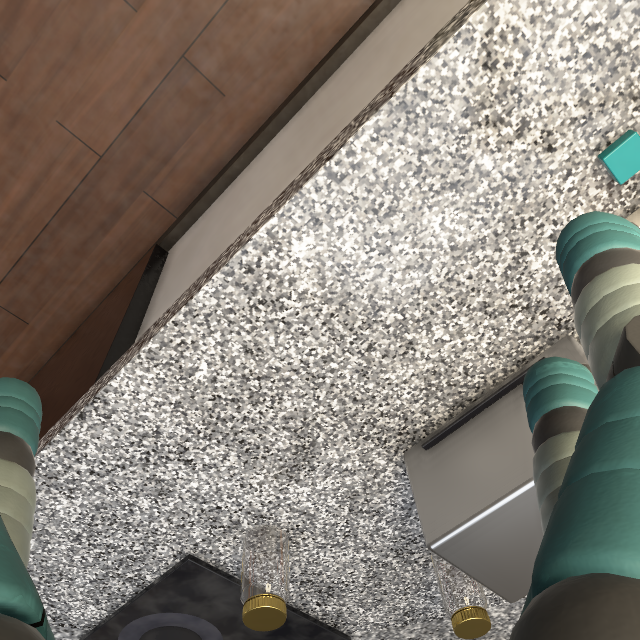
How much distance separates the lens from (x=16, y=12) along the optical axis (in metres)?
1.275

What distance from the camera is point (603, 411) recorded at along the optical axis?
0.067 m

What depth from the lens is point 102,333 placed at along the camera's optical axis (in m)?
1.236

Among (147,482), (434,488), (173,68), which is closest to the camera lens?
(434,488)

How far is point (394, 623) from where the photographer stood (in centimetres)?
103.0

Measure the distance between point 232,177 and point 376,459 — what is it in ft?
2.885

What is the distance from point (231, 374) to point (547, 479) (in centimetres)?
62.7

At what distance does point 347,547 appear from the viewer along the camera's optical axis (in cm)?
90.9

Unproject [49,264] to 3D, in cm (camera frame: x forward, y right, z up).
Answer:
(159.8, -76.1, 15.6)

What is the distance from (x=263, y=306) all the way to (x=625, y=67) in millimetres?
445

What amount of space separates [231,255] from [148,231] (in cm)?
101.3

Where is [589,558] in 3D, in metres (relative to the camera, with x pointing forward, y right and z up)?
(0.049, 0.023, -0.021)

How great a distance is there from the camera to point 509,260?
0.656 m

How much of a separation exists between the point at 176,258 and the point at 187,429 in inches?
27.17

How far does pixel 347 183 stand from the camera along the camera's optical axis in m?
0.596

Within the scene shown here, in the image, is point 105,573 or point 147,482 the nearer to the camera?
point 147,482

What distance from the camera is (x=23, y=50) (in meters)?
1.316

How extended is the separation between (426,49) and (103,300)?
132.8cm

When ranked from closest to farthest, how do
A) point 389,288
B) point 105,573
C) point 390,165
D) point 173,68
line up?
point 390,165 < point 389,288 < point 105,573 < point 173,68

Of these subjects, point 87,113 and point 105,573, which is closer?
point 105,573

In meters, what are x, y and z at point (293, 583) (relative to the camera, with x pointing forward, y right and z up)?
(0.949, -0.044, -0.440)

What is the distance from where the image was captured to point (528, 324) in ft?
2.312

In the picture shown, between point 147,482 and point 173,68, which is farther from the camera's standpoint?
point 173,68
